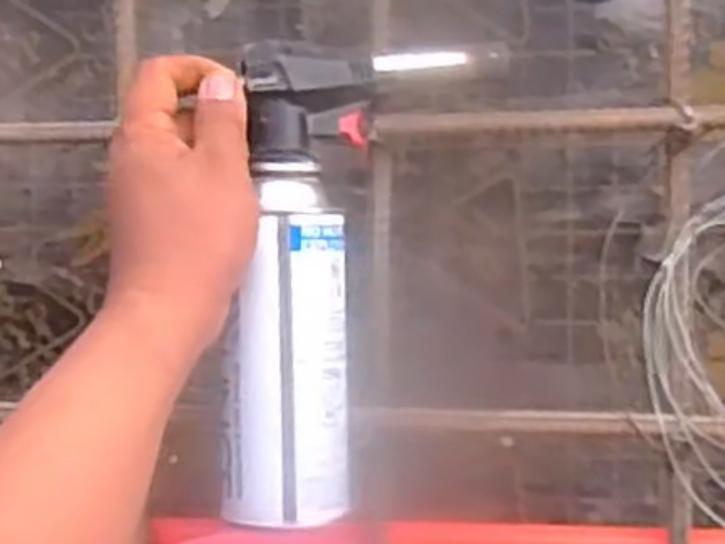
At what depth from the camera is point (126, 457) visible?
0.476m

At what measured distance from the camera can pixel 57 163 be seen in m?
0.723

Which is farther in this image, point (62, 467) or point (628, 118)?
point (628, 118)

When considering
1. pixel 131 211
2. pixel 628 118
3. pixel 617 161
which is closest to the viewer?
pixel 131 211

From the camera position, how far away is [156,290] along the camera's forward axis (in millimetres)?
513

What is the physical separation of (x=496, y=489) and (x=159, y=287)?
0.275 m

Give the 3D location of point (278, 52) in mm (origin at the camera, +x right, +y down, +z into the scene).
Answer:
(-42, -111, 582)

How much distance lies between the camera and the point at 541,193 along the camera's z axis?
26.71 inches

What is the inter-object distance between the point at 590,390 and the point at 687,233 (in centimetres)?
13.1

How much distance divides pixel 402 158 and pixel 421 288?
79 millimetres

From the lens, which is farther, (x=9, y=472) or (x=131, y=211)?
(x=131, y=211)

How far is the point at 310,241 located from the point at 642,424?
0.660 feet

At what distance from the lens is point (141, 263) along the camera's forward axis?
1.707 feet

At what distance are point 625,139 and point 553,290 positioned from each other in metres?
0.099

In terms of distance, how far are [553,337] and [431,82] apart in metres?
0.174

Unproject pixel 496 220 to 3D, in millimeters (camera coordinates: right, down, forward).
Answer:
(81, -31, 685)

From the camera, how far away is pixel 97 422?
0.473 meters

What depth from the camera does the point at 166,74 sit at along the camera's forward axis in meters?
0.567

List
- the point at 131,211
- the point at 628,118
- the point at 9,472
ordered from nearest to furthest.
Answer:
the point at 9,472
the point at 131,211
the point at 628,118

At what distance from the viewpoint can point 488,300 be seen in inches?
26.93

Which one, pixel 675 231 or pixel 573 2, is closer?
pixel 675 231

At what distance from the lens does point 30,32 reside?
28.62 inches

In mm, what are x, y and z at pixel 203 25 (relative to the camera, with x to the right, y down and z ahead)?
(-97, -150, 702)
